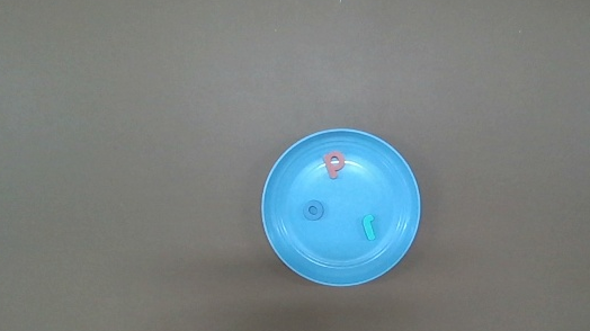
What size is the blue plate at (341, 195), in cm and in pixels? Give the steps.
True span ~ 19.6 cm
Opposite edges: (341, 128), (341, 285)
Span in pixels = 285 - 128 = 157 px
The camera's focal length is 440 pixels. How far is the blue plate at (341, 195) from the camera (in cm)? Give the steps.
Distance = focal length * true span / span in pixels = 440 * 19.6 / 157 = 54.9 cm
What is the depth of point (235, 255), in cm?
56.9
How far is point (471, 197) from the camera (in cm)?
57.0
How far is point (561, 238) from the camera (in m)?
0.58
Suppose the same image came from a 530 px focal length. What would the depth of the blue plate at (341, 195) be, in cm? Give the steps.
Distance = focal length * true span / span in pixels = 530 * 19.6 / 157 = 66.2 cm
